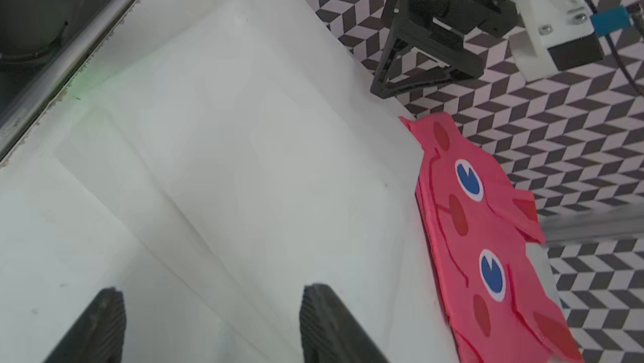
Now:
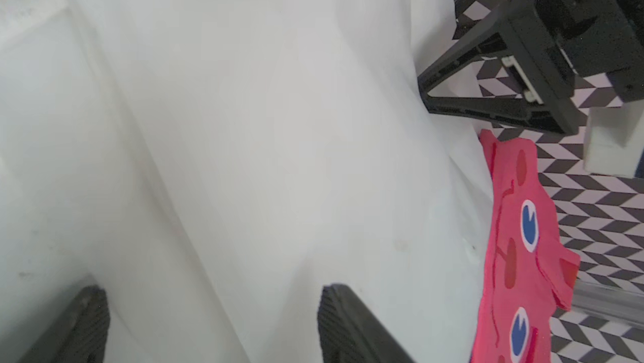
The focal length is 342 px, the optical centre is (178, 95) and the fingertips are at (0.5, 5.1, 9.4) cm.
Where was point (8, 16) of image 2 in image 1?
[53, 127]
